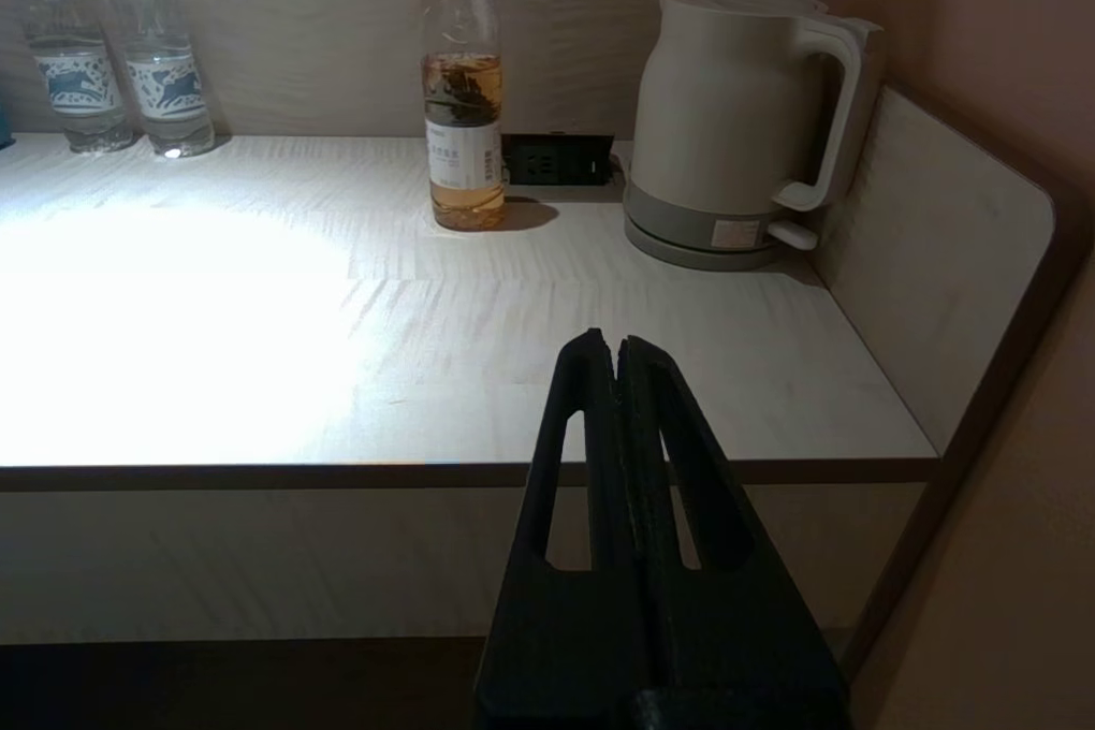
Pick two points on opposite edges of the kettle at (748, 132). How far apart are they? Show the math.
Physical span ≈ 16.9 cm
Edges: (637, 107), (857, 158)
Span in pixels = √((857 - 637)² + (158 - 107)²) = 226 px
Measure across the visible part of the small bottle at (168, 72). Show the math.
Physical span ≈ 6.2 cm
Edges: (131, 83), (195, 66)
Span in pixels = √((195 - 131)² + (83 - 66)²) = 66 px
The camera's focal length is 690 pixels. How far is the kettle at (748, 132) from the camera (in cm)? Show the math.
Distance from the camera = focal length × physical span / span in pixels = 690 × 16.9 / 226 = 51.6 cm
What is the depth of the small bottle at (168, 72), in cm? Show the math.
Distance from the camera = focal length × physical span / span in pixels = 690 × 6.2 / 66 = 64.8 cm
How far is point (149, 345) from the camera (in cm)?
45.2
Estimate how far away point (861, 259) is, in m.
0.484
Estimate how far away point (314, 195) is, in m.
0.645
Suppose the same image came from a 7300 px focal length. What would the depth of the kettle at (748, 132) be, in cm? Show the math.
Distance from the camera = focal length × physical span / span in pixels = 7300 × 16.9 / 226 = 545.9 cm
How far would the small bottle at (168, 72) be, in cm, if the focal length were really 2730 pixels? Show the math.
Distance from the camera = focal length × physical span / span in pixels = 2730 × 6.2 / 66 = 256.5 cm
